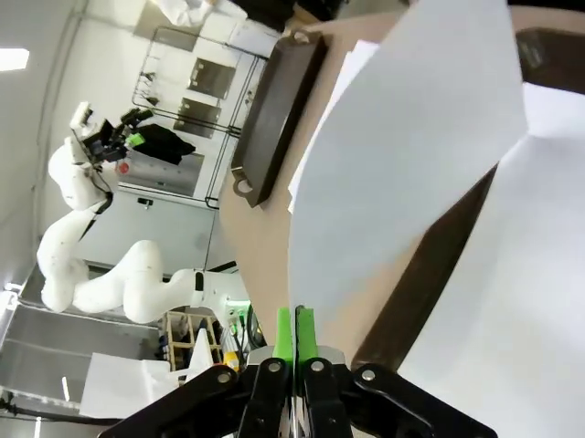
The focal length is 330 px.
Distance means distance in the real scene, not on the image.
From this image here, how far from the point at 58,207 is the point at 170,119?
83.27 inches

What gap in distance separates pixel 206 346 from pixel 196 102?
3624 mm

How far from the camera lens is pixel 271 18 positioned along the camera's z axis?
1858 mm

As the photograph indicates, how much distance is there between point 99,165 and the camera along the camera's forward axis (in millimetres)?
694

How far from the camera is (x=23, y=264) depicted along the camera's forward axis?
11.620 ft

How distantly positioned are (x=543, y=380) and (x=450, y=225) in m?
0.154

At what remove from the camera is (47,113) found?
3.219 metres

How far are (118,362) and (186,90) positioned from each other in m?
3.620

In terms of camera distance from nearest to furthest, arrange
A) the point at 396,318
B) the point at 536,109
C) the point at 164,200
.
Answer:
the point at 536,109
the point at 396,318
the point at 164,200

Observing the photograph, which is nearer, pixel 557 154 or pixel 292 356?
pixel 292 356

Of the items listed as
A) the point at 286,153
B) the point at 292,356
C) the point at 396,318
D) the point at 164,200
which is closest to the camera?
the point at 292,356

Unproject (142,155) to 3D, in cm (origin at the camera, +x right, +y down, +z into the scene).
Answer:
(-209.7, -100.3, 414.9)

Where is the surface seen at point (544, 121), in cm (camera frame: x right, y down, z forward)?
(20.1, -8.6, 20.2)

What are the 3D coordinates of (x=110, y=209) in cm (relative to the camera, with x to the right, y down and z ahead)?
(-267.2, -27.6, 427.9)

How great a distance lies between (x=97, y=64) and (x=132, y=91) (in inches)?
25.24

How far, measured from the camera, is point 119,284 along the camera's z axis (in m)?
0.865

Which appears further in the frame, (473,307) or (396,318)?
(396,318)

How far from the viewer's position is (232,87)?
13.298ft

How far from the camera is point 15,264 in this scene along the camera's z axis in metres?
3.238

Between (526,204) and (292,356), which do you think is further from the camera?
(526,204)

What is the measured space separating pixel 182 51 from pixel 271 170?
153.06 inches

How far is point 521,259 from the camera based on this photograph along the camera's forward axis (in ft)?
0.694

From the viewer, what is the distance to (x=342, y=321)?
0.404 meters
